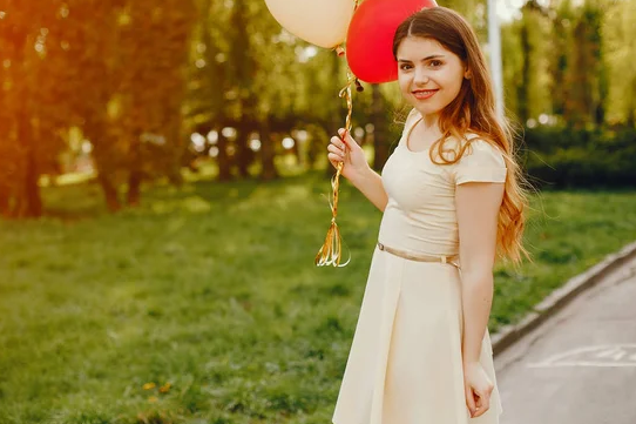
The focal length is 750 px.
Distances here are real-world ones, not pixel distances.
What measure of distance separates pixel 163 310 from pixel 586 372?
3.95 meters

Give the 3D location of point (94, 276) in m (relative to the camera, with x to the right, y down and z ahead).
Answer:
(-2.81, 0.81, 9.42)

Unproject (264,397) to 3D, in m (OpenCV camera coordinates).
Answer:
(-0.33, 1.15, 4.68)

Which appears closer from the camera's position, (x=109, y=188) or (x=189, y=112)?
(x=109, y=188)

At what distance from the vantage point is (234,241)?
462 inches

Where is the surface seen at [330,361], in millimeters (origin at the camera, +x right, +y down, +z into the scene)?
(88, 1069, 5396)

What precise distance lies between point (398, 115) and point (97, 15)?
14.8m

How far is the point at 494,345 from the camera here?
5678 millimetres

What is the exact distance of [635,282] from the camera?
7768 mm

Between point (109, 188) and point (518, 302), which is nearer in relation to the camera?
point (518, 302)

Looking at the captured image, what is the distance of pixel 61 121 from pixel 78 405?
12.5 metres

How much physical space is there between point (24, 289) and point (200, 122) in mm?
19731

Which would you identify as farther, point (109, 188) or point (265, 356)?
point (109, 188)

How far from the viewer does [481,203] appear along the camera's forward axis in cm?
223

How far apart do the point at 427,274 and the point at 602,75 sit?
2183 cm

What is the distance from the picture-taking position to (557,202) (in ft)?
47.1

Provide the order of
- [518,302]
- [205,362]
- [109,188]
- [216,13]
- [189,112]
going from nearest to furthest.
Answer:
[205,362] < [518,302] < [109,188] < [216,13] < [189,112]

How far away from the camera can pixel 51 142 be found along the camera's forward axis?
16.5 metres

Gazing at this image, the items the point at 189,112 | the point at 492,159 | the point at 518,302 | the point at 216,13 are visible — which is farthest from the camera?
the point at 189,112

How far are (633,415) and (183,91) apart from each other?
606 inches

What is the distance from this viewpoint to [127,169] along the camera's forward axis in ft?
55.8

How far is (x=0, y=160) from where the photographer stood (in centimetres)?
1612

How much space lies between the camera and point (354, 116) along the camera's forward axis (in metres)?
27.9
